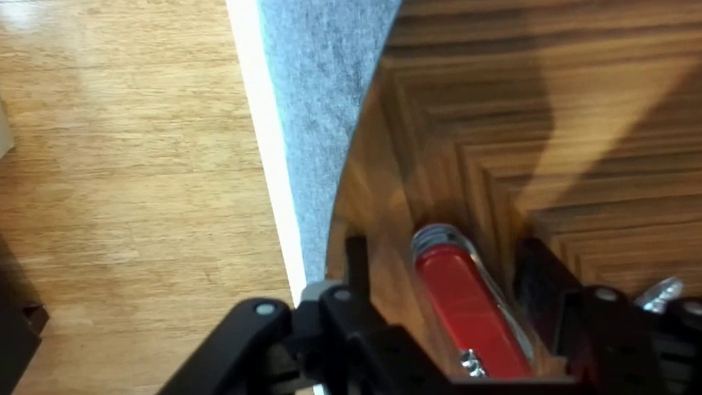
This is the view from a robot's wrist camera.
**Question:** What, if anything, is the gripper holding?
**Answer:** Nothing that can be seen

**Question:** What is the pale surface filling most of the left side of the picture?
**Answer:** A light wood floor

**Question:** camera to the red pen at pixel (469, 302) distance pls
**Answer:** 16.5 centimeters

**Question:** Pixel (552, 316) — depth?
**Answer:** 13.6 centimeters

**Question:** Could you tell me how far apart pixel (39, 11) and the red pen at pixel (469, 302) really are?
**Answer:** 111.5 centimeters

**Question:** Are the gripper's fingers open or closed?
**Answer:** The gripper is open.

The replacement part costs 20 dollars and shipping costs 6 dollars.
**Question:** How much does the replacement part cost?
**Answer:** 20 dollars

